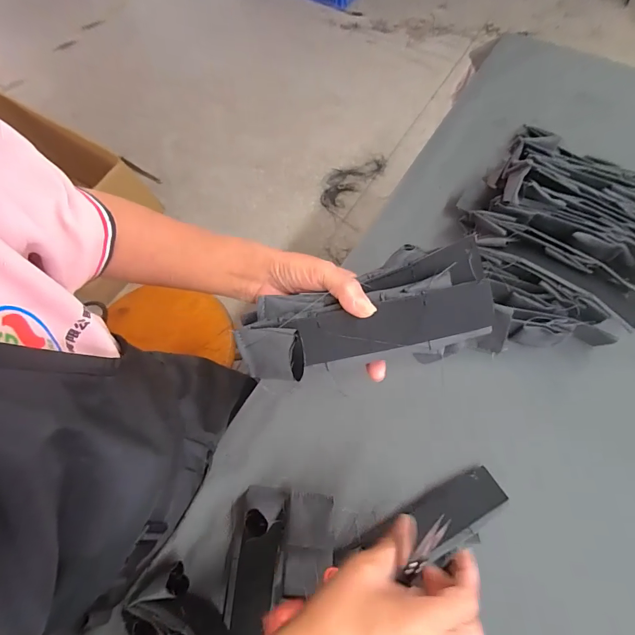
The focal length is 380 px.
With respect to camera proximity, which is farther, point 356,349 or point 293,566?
point 293,566

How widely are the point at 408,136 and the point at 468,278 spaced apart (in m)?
1.685

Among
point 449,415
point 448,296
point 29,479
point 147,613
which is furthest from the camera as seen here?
point 449,415

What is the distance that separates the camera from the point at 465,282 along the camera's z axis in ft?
0.923

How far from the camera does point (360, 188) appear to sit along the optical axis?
5.562ft

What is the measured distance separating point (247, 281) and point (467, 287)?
6.91 inches

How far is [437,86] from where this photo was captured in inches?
79.04

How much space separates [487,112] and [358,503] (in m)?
0.618

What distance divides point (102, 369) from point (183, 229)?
0.145 metres

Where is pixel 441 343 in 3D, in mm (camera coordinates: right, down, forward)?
(96, 20, 292)

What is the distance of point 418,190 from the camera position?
585 millimetres

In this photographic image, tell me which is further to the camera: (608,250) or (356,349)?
(608,250)

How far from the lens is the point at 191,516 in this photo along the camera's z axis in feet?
1.342

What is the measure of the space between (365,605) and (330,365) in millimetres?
237

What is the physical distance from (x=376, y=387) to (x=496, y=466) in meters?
0.156

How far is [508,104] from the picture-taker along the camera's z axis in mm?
619

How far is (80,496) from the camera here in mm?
228

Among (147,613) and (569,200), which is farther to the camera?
(569,200)

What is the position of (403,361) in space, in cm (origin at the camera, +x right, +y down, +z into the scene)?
(9.8, 5.0, 43.2)

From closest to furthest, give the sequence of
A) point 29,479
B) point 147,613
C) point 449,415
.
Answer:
point 29,479
point 147,613
point 449,415

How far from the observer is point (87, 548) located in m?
0.259

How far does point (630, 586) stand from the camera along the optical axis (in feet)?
1.263

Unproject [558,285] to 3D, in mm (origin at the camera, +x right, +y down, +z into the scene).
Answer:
(268, -35, 422)
